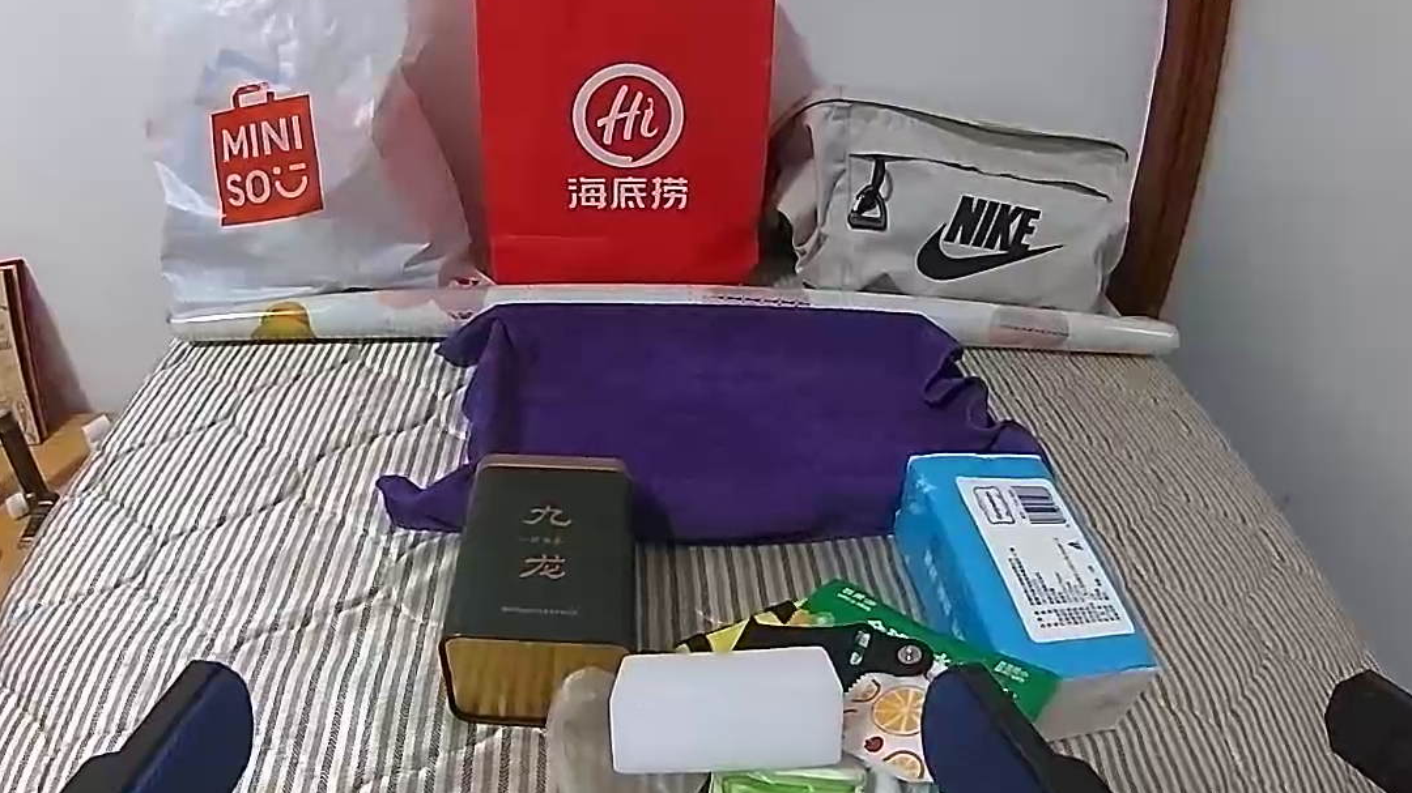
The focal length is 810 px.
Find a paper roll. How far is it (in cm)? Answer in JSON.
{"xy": [1059, 323], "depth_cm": 60.8}
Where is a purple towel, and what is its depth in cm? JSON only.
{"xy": [721, 409], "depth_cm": 53.9}
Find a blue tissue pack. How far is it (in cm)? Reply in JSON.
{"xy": [1028, 579], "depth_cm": 33.6}
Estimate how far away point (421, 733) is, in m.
0.339
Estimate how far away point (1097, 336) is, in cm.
61.2
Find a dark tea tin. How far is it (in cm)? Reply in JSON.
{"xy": [543, 579], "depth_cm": 33.5}
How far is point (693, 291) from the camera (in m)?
0.606
